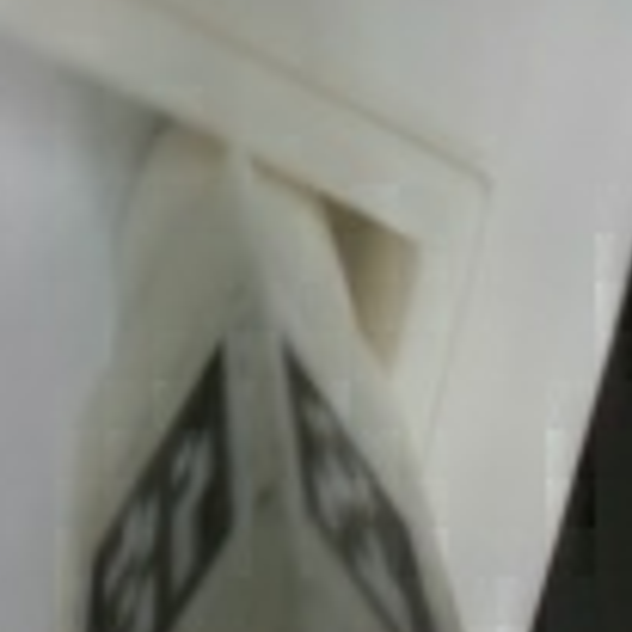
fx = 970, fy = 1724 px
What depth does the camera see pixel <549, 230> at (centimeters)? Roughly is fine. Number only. 13
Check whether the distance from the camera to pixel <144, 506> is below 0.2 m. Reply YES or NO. YES
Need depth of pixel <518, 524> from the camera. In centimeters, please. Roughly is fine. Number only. 14
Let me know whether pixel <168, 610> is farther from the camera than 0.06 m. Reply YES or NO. YES
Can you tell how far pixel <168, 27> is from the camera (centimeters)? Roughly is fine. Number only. 11
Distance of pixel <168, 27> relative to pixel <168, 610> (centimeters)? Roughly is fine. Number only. 5
